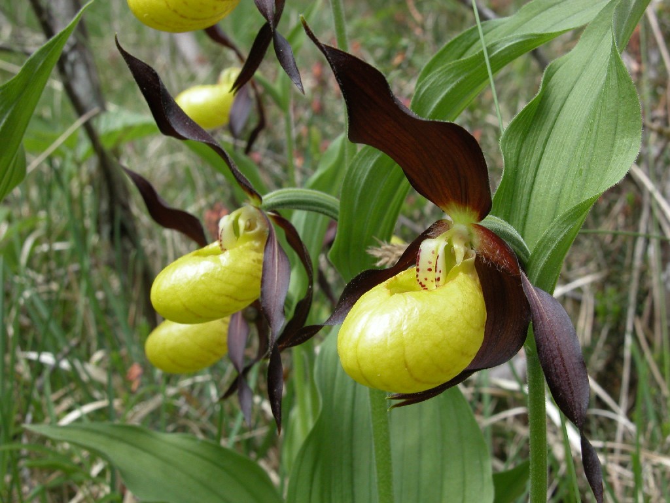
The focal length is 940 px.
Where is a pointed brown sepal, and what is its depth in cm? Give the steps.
Location: (411, 138)
Edge pixels: (303, 23), (489, 209)
Apparent size = sqrt((489 - 303)**2 + (209 - 23)**2) = 263 px
True size ~ 5.3 cm
Depth = focal length * true size / apparent size = 940 * 5.3 / 263 = 18.9 cm
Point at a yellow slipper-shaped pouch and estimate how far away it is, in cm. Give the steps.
Location: (414, 331)
Edge pixels: (343, 365), (482, 299)
Apparent size = sqrt((482 - 343)**2 + (365 - 299)**2) = 154 px
True size ~ 3.0 cm
Depth = focal length * true size / apparent size = 940 * 3.0 / 154 = 18.3 cm
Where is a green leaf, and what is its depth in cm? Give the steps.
Location: (367, 209)
Edge pixels: (345, 280), (383, 154)
Apparent size = sqrt((383 - 345)**2 + (280 - 154)**2) = 132 px
True size ~ 3.2 cm
Depth = focal length * true size / apparent size = 940 * 3.2 / 132 = 22.8 cm
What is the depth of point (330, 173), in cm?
29.9
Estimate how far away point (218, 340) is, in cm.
28.4
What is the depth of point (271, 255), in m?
0.242
